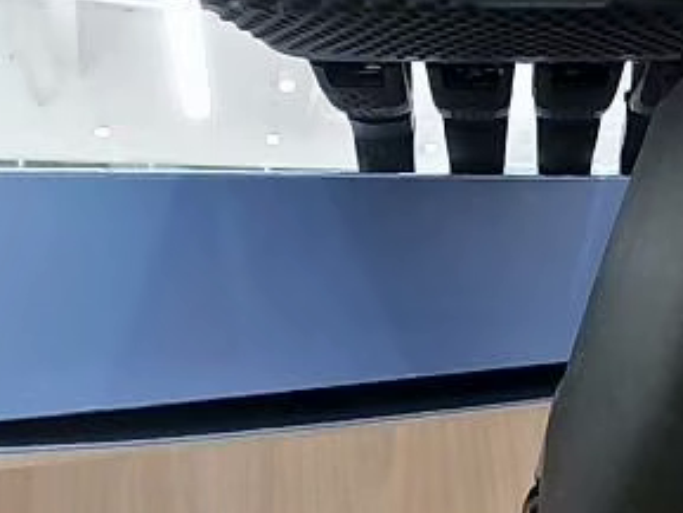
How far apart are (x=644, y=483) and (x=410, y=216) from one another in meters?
0.055

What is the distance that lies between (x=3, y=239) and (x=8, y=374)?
0.058 ft

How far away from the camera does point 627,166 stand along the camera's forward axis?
0.443 ft

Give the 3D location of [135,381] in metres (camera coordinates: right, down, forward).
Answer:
(-0.026, 0.016, 0.109)

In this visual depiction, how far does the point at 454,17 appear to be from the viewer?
81 mm

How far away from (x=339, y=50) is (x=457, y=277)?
0.038 meters

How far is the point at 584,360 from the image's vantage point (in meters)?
0.077

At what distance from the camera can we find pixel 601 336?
2.88 inches

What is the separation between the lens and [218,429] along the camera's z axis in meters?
0.114

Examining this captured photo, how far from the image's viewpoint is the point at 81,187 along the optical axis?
0.109 metres

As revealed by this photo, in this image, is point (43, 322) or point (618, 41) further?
point (43, 322)

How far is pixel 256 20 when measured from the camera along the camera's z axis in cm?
8.7

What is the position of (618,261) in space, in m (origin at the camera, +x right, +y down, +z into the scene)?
(0.028, 0.001, 0.070)

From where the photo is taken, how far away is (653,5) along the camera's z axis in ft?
0.232

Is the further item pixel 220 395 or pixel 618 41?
pixel 220 395

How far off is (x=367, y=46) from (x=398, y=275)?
0.111ft

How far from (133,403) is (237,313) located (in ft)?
0.056

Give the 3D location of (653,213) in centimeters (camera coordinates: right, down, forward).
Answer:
(3.0, -0.4, 6.4)

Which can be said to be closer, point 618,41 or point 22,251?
point 618,41

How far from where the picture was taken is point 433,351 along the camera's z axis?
107mm
